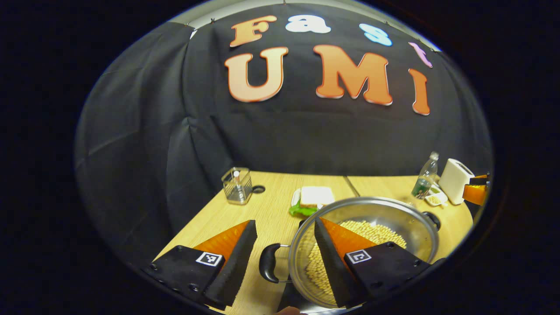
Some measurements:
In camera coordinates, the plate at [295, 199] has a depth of 40.5 centimeters.
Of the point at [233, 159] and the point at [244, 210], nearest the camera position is the point at [244, 210].
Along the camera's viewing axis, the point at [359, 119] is 47.6 centimeters out.
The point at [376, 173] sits 55.0 centimeters from the camera.
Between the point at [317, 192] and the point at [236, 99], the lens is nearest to the point at [317, 192].
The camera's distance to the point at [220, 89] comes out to 54.5 centimeters.
